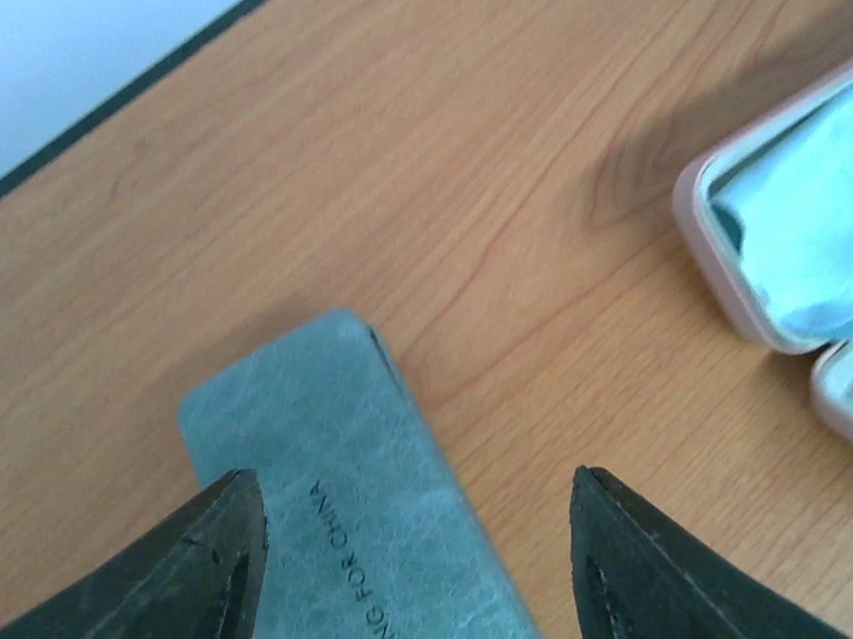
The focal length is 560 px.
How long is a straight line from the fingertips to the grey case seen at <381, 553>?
about 2.4 inches
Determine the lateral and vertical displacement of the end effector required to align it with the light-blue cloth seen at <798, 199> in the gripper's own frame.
right by 4.8 inches; up by 1.1 inches
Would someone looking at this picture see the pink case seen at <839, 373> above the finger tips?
yes
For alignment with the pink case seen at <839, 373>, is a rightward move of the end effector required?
yes
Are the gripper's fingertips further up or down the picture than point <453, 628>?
up
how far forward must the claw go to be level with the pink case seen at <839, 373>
about 2.9 inches
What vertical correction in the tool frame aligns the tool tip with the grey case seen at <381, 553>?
down by 2.0 inches
